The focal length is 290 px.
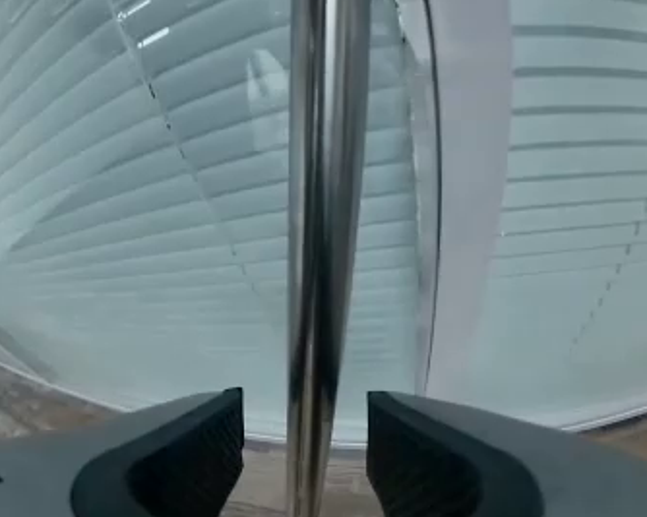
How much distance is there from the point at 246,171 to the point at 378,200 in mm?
100

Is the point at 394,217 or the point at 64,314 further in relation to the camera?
the point at 64,314

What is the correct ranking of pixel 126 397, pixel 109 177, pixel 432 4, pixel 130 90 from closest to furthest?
pixel 432 4 → pixel 130 90 → pixel 109 177 → pixel 126 397

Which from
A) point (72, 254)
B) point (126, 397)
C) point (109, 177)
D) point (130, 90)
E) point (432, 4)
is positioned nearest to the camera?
point (432, 4)

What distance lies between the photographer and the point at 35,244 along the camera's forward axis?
0.909 ft

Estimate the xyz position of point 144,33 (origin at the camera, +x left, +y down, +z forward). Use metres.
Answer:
(0.113, -0.145, 0.138)

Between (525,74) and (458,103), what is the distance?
1.70 inches

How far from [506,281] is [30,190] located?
1.603 ft

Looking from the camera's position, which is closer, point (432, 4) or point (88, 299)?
point (432, 4)

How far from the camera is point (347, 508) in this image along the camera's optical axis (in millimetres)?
391

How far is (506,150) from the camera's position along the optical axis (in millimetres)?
164

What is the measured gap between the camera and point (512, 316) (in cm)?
26.5

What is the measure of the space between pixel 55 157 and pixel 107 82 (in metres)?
0.11

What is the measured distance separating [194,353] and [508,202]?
416mm

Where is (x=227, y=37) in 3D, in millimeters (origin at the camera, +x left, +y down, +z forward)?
(55, -132, 142)

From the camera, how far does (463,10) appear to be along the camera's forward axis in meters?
0.12

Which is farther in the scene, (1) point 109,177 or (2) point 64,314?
(2) point 64,314

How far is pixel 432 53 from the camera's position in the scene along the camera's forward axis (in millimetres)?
136

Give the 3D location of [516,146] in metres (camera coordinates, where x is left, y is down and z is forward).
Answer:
(-0.122, -0.069, 0.161)

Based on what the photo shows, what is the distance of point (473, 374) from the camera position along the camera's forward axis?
332mm

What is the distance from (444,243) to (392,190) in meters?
0.06

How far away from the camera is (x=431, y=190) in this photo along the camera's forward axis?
0.631 feet

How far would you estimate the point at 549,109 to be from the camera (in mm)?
141
